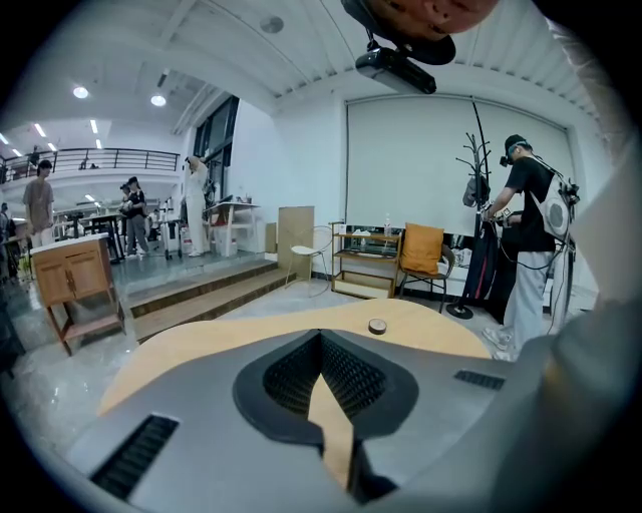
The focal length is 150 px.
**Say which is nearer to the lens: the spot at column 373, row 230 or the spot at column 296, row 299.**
spot at column 296, row 299

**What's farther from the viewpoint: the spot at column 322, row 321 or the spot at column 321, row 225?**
spot at column 321, row 225

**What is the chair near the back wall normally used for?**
Sitting

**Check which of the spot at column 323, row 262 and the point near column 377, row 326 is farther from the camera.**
spot at column 323, row 262

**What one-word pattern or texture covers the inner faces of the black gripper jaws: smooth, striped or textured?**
Textured

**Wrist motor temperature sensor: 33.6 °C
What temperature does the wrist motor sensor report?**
33.6 °C

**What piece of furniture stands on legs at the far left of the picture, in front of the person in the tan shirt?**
A wooden cabinet

